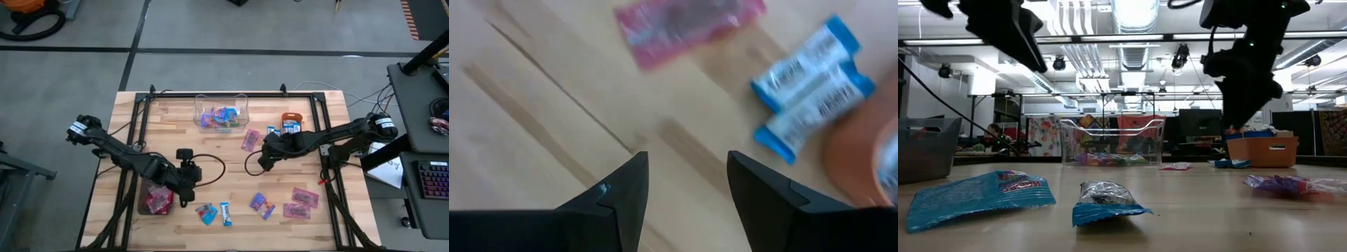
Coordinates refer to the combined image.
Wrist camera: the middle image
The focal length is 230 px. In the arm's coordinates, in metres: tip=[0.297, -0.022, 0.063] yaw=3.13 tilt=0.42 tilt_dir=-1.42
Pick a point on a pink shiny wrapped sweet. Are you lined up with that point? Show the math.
Pink shiny wrapped sweet: at (686, 26)
Going straight down, the gripper lands at: (692, 153)
Offset right in the picture ≈ -0.004 m
Offset up in the picture ≈ 0.105 m
Picture right, in the arm's axes = (cos(yaw), sin(yaw)) = (cos(3.13), sin(3.13)) = (-1.000, 0.012)
Picture up, in the arm's axes = (-sin(yaw), cos(yaw)) = (-0.012, -1.000)
Move = offset right · picture right + offset up · picture up = -0.004 · (-1.000, 0.012) + 0.105 · (-0.012, -1.000) = (0.003, -0.105) m
Goal = tip + move = (0.297, -0.022) + (0.003, -0.105) = (0.300, -0.127) m
Distance to move = √(0.003² + (-0.105)²) = 0.105 m
Lined up (within 0.02 m)? 0.105 ≥ 0.02, so no
